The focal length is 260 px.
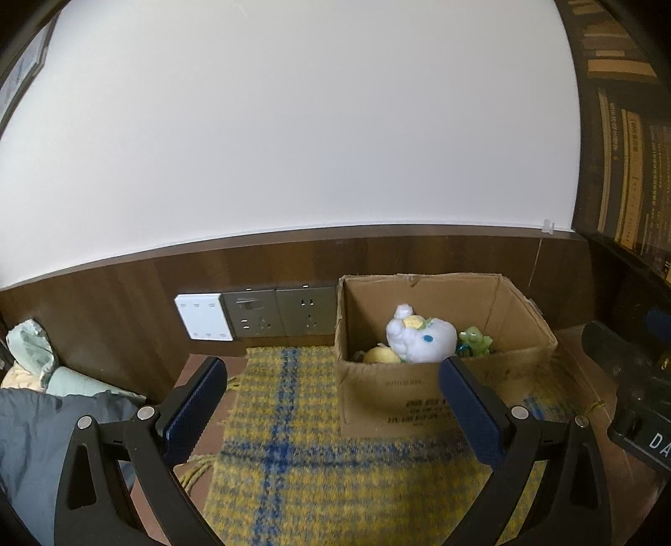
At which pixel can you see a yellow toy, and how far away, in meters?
(381, 355), 0.312 meters

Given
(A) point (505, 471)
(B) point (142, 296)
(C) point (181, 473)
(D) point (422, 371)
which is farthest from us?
(B) point (142, 296)

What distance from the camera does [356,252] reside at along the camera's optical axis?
329 millimetres

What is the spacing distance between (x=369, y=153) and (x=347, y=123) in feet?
0.17

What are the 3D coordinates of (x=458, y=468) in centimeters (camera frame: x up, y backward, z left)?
(-21.7, -22.3, -14.9)

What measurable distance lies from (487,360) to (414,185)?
243mm

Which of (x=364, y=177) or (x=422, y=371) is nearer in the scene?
(x=422, y=371)

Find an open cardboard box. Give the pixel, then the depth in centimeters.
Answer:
(390, 403), 23.0 centimeters

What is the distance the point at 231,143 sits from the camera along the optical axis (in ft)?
0.96

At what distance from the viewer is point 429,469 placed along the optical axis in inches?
9.05

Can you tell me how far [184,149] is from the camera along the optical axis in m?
0.29

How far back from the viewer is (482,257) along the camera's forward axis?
1.063 ft

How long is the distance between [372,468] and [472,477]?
0.12 meters

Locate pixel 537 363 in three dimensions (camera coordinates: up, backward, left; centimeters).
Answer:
(-8.2, -19.6, -21.3)

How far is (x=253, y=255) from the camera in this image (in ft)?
1.10

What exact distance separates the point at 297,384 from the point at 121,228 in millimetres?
421

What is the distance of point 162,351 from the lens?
1.471ft

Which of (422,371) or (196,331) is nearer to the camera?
(422,371)

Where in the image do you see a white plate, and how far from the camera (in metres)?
(204, 317), 0.377 metres

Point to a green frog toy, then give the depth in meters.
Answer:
(476, 341), 0.318 meters

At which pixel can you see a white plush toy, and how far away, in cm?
(424, 336), 28.1 cm

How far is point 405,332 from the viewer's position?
29.3 cm
